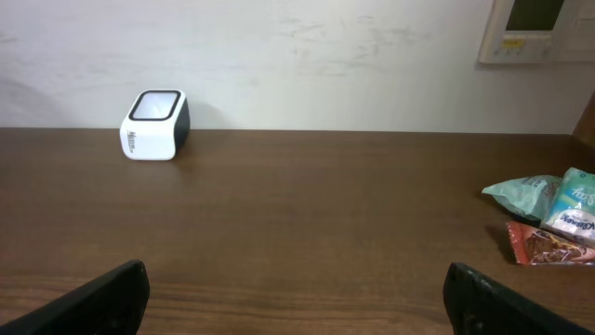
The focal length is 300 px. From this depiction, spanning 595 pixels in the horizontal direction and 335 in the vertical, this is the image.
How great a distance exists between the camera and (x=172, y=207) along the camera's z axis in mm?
402

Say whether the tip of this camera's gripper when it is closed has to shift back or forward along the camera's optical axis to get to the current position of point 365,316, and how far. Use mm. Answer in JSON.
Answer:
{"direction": "forward", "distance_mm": 171}

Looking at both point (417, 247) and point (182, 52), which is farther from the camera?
point (182, 52)

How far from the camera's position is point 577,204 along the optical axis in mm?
329

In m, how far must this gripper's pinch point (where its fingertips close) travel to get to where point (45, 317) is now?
0.061

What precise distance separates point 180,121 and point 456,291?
53.3cm

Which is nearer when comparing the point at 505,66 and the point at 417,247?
the point at 417,247

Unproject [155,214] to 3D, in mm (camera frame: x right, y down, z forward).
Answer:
(-179, 62, 388)

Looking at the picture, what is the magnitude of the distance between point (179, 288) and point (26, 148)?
0.484 m

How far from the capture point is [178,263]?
0.316m

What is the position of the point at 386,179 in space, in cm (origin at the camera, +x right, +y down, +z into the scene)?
(14.1, 2.0, 46.7)

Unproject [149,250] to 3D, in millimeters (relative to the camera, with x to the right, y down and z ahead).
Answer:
(-161, 93, 332)

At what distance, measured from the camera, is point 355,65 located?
567 millimetres

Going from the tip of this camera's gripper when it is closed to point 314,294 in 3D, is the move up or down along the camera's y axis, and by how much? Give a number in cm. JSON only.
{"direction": "down", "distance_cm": 8.6}

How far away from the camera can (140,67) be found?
57.5 cm

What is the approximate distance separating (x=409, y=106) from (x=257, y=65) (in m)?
0.312

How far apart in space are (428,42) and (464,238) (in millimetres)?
368

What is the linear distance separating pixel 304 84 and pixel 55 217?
44.4cm

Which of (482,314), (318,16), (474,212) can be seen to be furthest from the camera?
(318,16)

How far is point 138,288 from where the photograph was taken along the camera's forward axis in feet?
0.292

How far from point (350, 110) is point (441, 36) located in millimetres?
206

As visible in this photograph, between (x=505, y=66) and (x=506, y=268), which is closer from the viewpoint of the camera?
(x=506, y=268)

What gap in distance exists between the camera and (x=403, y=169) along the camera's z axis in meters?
0.490

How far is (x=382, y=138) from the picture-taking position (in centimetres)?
60.1

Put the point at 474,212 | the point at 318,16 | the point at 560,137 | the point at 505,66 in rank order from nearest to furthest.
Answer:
the point at 474,212 < the point at 318,16 < the point at 505,66 < the point at 560,137

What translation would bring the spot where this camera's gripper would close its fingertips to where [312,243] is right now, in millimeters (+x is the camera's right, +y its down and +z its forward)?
(21, 52, 249)

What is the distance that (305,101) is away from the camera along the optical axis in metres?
0.604
